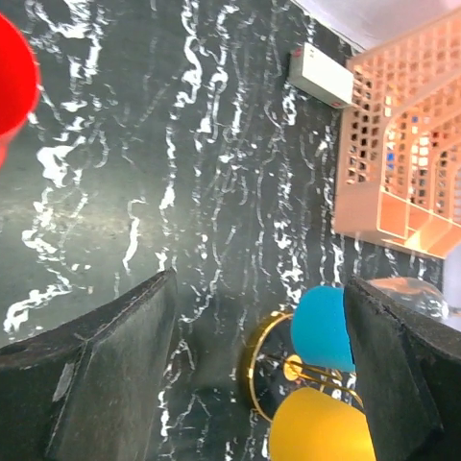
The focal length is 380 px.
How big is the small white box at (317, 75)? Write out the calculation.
Physical size ≈ 11.9 cm
Edges: (291, 57), (350, 98)
Size in the image = √((350 − 291)² + (98 − 57)²) = 72 px
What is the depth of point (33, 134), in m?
0.35
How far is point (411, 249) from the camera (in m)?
0.73
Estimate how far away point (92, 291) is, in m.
0.39
